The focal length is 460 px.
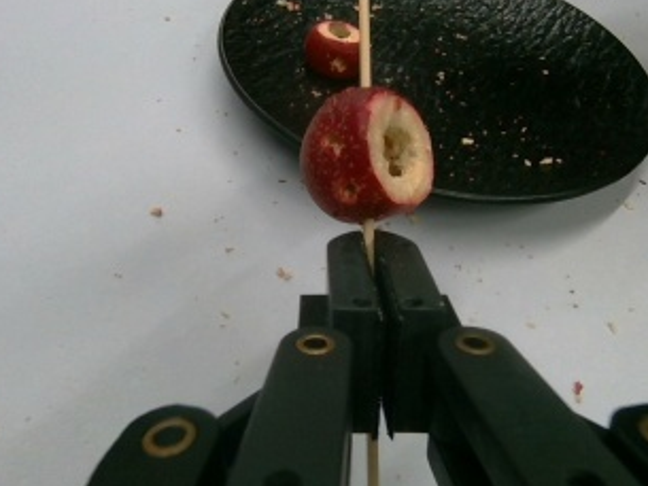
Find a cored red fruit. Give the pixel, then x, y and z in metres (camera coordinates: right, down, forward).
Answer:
(364,151), at (0.007, -0.015, 0.078)

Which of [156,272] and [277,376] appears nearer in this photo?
[277,376]

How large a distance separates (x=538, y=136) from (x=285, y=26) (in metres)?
0.14

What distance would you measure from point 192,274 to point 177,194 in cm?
3.9

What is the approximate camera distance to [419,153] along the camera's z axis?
8.5 centimetres

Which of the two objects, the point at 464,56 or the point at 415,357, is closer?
the point at 415,357

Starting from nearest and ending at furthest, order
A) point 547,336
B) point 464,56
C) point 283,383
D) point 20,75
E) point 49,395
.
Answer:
point 283,383 < point 49,395 < point 547,336 < point 20,75 < point 464,56

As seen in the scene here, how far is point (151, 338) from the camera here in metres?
0.14

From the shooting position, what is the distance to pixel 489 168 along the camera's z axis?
0.605ft

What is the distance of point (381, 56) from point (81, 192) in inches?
6.20

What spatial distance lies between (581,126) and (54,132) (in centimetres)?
23.2

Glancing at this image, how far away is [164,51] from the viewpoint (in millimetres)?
237

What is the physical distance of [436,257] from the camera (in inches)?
6.81

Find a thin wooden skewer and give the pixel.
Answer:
(364, 41)

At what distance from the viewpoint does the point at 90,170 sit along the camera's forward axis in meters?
0.18

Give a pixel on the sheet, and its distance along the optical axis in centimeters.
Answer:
[30,253], 15.7 centimeters

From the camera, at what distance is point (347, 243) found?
3.90 inches

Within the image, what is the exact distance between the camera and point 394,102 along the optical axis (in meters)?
0.08

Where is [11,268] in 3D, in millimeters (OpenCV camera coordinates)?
(-105, 9, 153)

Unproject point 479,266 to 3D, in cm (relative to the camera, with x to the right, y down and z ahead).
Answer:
(5.8, 0.9, 17.3)
